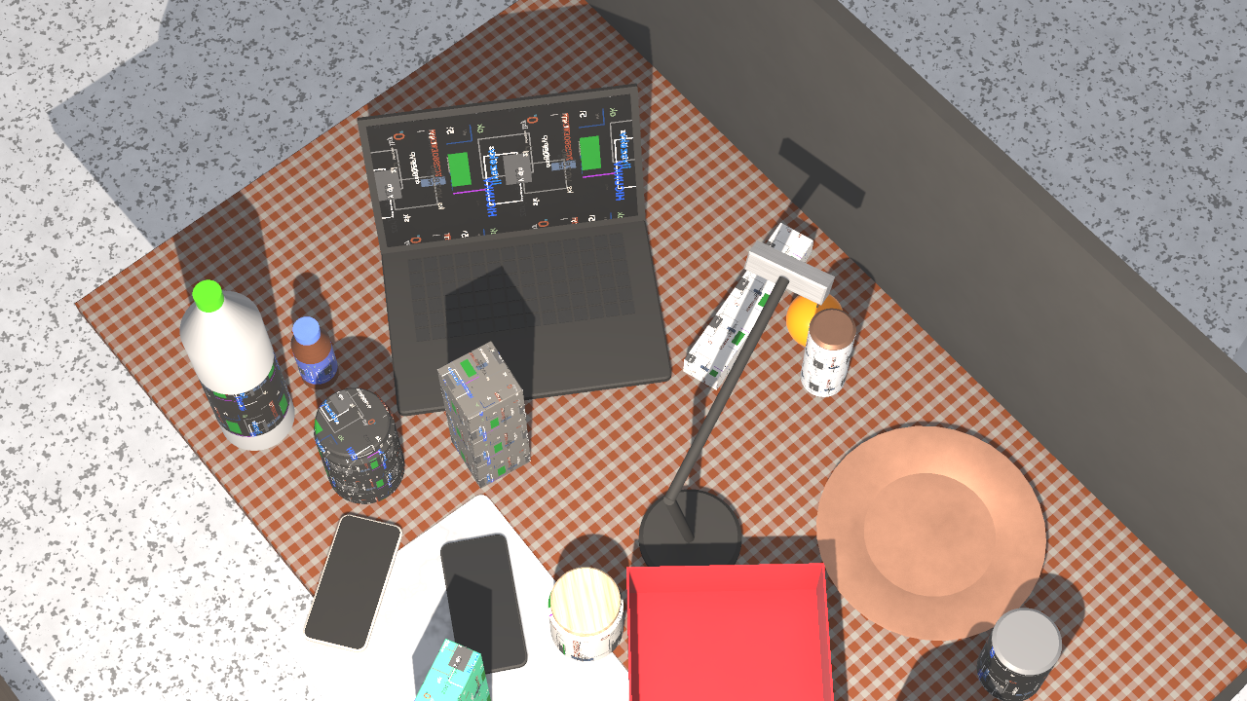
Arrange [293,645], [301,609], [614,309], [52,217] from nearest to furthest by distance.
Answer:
1. [293,645]
2. [614,309]
3. [301,609]
4. [52,217]

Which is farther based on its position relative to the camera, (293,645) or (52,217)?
(52,217)

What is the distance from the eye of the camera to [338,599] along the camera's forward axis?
2220 mm

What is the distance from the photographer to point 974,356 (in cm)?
231.4

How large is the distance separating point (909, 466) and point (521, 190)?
0.565 m

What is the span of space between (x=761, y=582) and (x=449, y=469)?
0.387 m

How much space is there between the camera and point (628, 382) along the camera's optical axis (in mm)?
2338

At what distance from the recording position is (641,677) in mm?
2185

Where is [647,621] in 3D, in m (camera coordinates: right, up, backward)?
(0.027, -0.303, -2.214)

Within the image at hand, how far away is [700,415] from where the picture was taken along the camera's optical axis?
7.649 feet

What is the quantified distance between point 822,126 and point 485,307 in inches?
18.03

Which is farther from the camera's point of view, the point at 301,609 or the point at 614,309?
the point at 301,609

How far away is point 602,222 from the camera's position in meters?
2.428

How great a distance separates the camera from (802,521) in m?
2.272

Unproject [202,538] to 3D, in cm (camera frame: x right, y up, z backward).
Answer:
(-65.5, -29.3, -308.3)

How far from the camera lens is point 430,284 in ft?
7.859

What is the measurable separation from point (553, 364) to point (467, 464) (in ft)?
0.529
